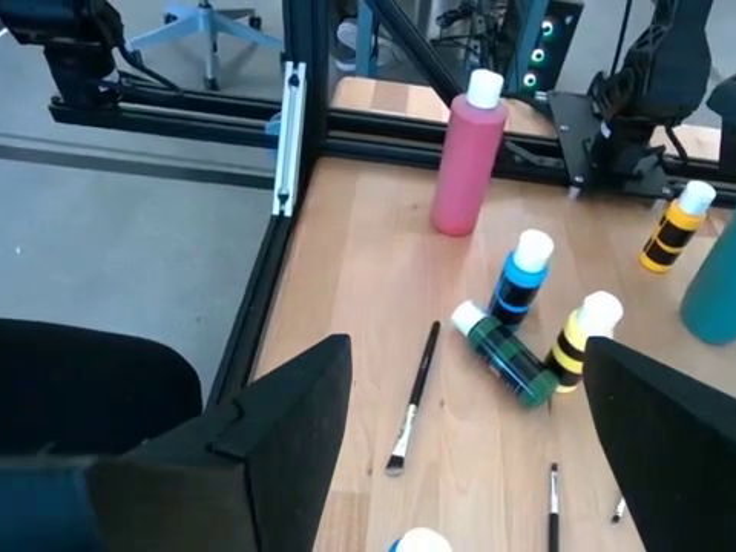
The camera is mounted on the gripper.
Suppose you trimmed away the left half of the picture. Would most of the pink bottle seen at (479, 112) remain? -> yes
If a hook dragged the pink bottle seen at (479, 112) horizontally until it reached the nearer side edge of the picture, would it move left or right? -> right
